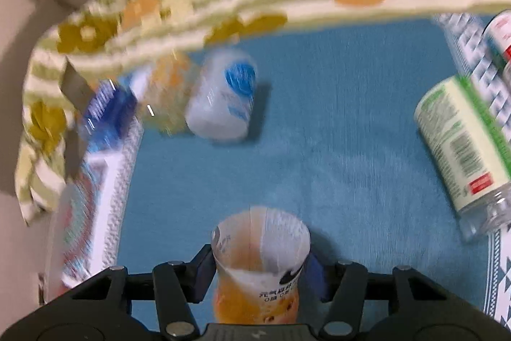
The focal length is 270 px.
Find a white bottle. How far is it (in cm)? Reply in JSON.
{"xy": [218, 110], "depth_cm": 22.1}
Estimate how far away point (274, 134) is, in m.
0.25
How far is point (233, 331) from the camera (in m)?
0.06
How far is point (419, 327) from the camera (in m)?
0.05
